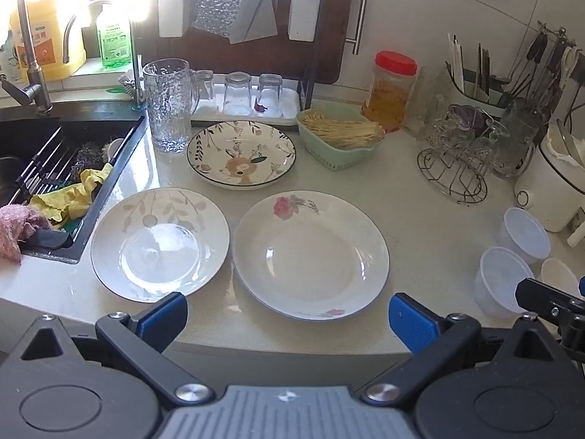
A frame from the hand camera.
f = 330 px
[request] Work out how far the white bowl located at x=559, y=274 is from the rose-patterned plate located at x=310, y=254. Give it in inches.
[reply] 18.4 in.
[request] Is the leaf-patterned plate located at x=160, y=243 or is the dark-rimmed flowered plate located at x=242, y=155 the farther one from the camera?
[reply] The dark-rimmed flowered plate.
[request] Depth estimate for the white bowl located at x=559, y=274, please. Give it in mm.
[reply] 434 mm.
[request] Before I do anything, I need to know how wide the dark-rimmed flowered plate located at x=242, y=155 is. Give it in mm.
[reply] 186 mm.
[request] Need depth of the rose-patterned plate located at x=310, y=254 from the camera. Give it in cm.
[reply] 43.7 cm.
